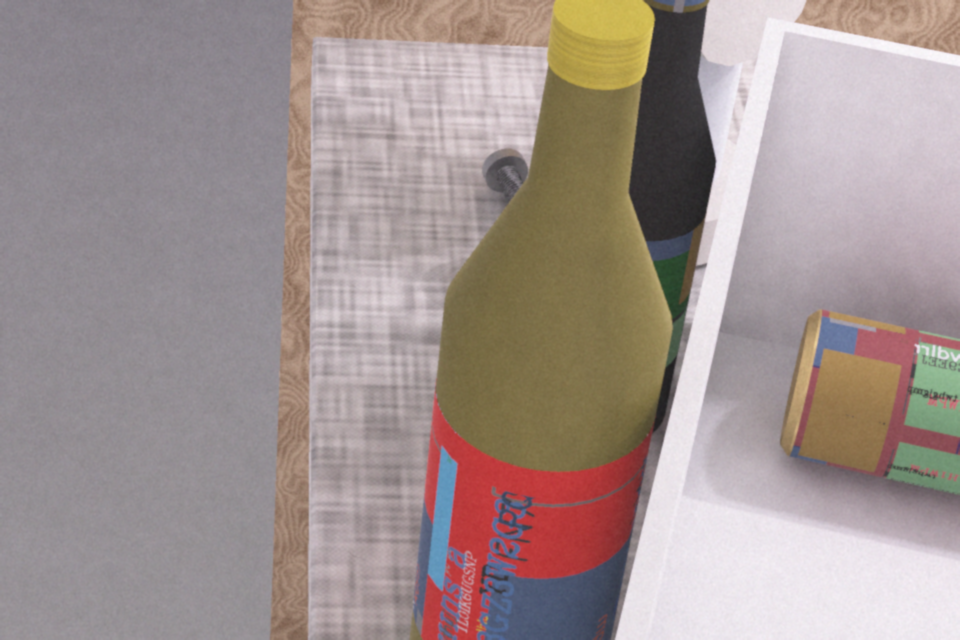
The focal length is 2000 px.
The offset in depth of the bolt at (505, 171) relative to pixel (687, 563) is 182 mm.
Between the bottle at (549, 367) and pixel (230, 76), the one closer to the camera is the bottle at (549, 367).
Comparing pixel (803, 595) and pixel (431, 215), the more distant object is pixel (431, 215).
Judging by eye, pixel (297, 127) is 1402 mm from the camera.
The photo places pixel (725, 130) at a depth of 973 mm.
